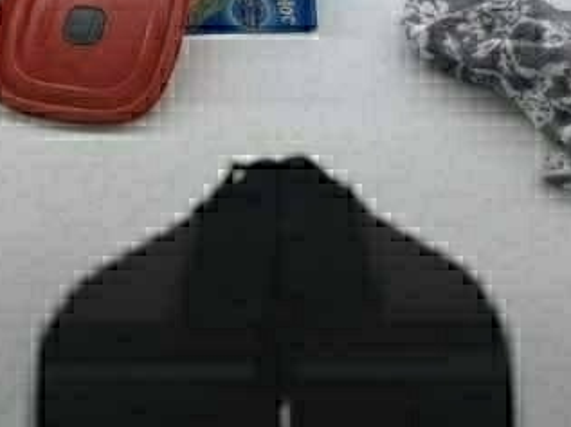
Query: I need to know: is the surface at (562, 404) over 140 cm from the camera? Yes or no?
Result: no
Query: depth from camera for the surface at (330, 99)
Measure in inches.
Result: 30.9 in
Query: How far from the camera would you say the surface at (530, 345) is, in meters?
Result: 0.627 m
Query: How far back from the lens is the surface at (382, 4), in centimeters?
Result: 85.8 cm
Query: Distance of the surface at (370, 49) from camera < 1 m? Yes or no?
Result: yes
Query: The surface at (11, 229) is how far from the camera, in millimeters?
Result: 717 mm
